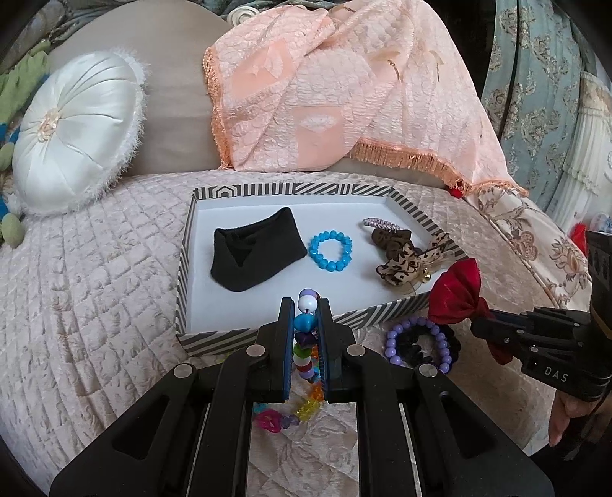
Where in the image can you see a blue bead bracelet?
(330, 250)

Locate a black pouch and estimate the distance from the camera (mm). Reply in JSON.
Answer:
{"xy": [256, 249], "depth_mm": 203}

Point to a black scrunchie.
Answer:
(420, 344)

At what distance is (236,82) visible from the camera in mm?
357

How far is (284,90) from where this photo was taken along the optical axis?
0.39 m

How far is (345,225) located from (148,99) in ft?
1.60

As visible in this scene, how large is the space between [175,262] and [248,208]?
0.13m

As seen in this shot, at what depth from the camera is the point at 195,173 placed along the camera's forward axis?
44.3cm

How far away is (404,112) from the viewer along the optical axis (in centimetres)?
43.4

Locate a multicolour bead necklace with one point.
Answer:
(303, 344)

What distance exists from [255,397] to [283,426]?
3.65 inches

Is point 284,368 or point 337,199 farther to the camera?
point 337,199

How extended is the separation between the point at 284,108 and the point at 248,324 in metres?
0.42

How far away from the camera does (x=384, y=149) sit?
471 mm

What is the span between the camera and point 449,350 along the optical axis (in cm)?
17.3

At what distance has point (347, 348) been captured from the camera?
0.08 metres

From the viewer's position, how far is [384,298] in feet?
0.76

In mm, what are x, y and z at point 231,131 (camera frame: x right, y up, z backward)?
(-142, 238, -411)

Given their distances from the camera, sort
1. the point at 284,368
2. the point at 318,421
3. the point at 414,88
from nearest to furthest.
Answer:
the point at 284,368 → the point at 318,421 → the point at 414,88

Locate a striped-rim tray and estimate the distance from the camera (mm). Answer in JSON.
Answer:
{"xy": [248, 313], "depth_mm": 199}

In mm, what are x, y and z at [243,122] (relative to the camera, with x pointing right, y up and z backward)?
(-116, 254, -406)

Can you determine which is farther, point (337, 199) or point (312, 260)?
point (337, 199)

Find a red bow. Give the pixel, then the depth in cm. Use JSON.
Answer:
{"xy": [457, 292], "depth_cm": 16.1}
